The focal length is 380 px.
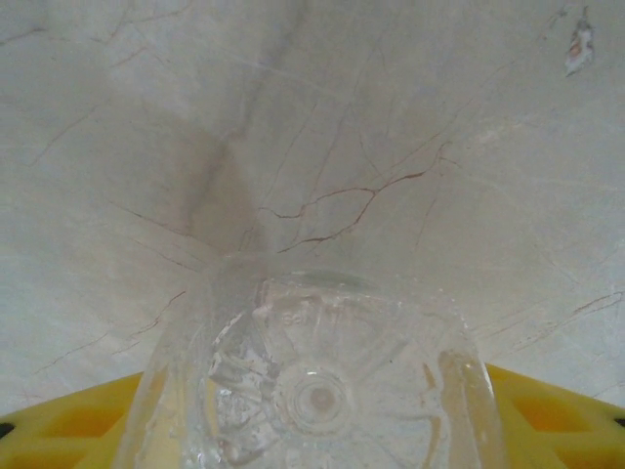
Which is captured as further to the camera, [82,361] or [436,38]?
[82,361]

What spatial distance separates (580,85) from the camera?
77 mm

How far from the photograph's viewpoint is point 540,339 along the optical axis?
115 mm

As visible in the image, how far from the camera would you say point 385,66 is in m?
0.077

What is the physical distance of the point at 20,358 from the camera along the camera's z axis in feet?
0.415

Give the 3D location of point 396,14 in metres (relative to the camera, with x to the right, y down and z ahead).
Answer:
(0.017, -0.042, 0.072)

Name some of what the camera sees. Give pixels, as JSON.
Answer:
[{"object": "clear bottle", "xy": [317, 371]}]

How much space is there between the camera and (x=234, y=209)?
0.311 ft

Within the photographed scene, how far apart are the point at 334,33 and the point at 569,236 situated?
0.248ft

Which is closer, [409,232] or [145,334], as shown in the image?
[409,232]

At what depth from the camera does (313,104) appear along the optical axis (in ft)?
0.266

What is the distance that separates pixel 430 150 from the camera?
85 mm

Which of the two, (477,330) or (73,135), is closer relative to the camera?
(73,135)

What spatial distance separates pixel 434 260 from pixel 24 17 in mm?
104

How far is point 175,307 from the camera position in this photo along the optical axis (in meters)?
0.112

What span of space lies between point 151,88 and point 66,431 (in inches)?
2.62

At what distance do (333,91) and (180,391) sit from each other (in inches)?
2.77

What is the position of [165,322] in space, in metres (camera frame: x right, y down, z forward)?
(-0.043, 0.026, 0.116)
